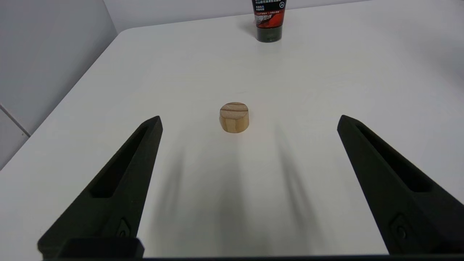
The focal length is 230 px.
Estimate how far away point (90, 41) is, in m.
0.466
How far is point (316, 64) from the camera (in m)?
0.359
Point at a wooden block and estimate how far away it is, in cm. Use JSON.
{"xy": [234, 120], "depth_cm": 25.1}
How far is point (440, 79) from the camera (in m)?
0.301
